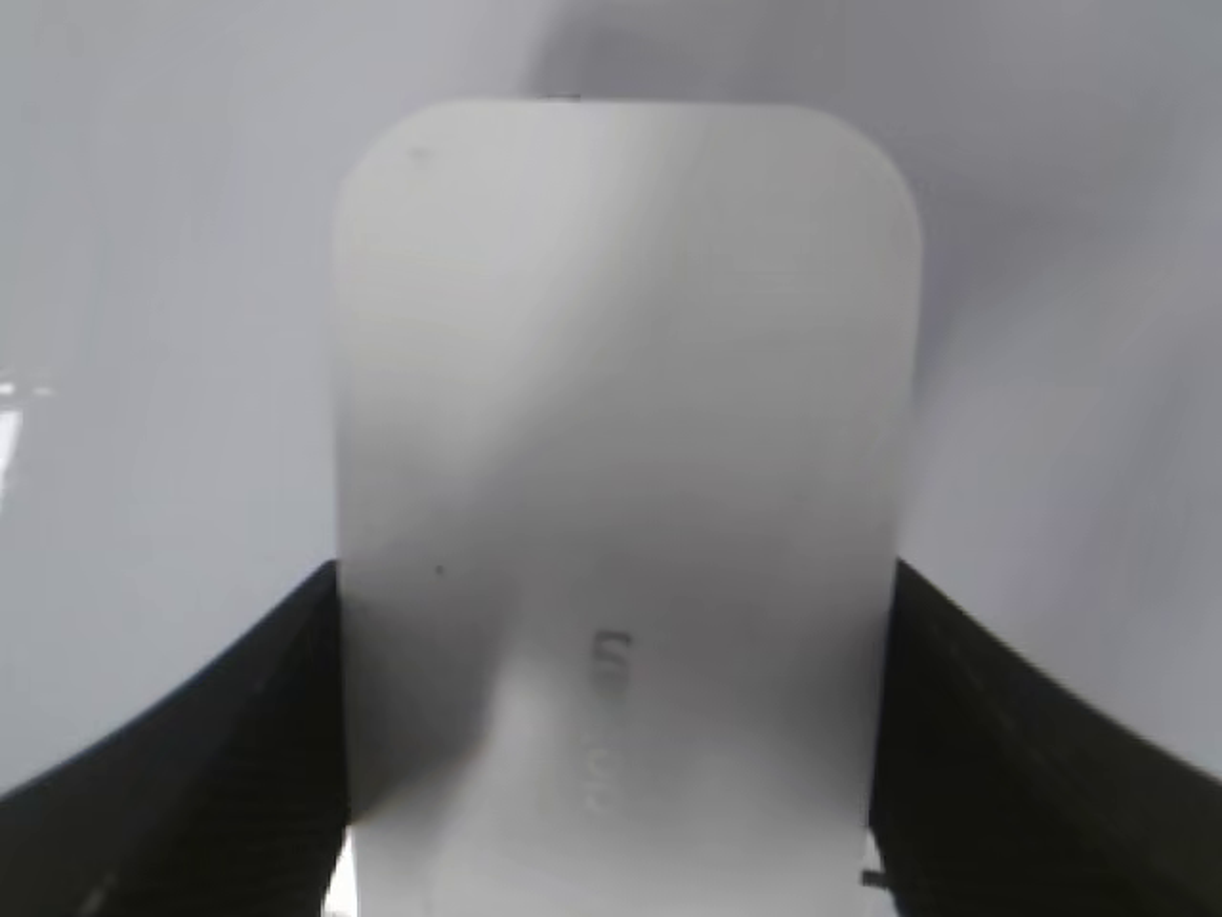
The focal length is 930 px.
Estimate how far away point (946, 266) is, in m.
0.174
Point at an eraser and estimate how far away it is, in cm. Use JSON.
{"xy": [623, 478], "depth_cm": 10.0}
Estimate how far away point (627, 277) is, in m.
0.098
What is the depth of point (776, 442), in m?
0.100
